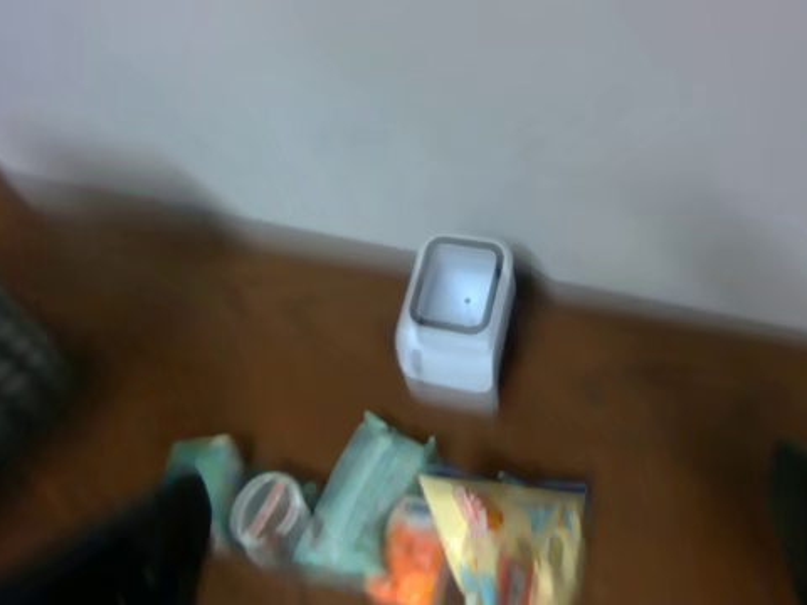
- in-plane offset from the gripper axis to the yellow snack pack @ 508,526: 0.022m right and 0.202m down
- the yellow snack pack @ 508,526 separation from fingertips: 0.273m
